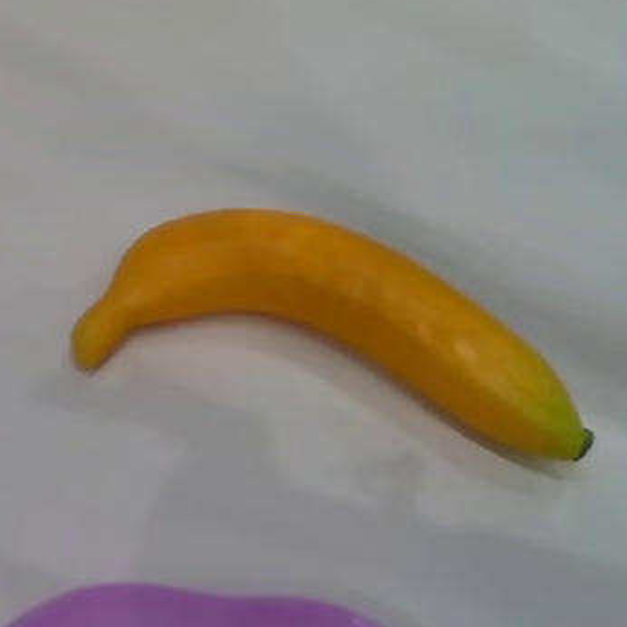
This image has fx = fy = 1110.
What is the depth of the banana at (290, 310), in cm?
36.1
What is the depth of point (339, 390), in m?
0.377
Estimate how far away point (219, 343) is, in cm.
38.0
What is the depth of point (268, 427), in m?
0.363
